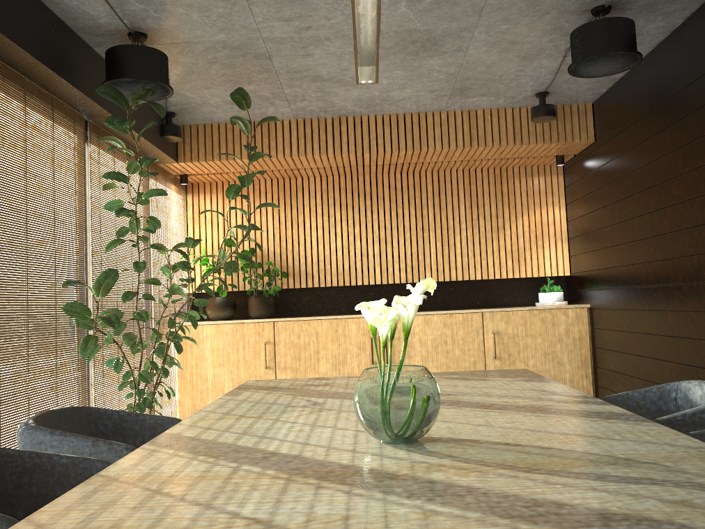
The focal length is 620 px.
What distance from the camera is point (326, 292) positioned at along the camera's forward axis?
26.6 feet

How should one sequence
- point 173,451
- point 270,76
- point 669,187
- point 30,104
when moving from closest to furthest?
point 173,451 → point 30,104 → point 669,187 → point 270,76

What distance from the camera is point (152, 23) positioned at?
4489 mm

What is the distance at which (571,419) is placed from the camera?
2285 millimetres

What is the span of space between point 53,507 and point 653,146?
5438 mm

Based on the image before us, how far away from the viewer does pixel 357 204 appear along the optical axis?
7970mm

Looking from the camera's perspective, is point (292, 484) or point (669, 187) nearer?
point (292, 484)

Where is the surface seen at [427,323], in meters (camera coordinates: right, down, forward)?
(0.88, 0.69, 7.25)

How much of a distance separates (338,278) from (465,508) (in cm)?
657

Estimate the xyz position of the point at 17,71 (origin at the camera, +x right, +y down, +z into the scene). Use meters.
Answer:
(-2.27, -1.31, 4.18)

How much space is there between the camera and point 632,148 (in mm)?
5879

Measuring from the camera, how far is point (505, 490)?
148 cm

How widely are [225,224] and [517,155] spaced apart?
374cm

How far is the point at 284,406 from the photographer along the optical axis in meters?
2.90

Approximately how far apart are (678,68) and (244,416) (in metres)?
4.44

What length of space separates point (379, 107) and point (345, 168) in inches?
43.5

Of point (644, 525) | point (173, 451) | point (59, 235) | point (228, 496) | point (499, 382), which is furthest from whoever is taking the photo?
point (59, 235)

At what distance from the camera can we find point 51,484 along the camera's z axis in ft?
7.74

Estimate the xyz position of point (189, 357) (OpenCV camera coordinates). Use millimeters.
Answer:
(-1922, 1095, 7301)

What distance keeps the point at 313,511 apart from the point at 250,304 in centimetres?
619

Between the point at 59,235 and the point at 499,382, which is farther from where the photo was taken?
the point at 59,235

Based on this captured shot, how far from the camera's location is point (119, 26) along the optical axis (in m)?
4.52

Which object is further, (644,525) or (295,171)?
(295,171)
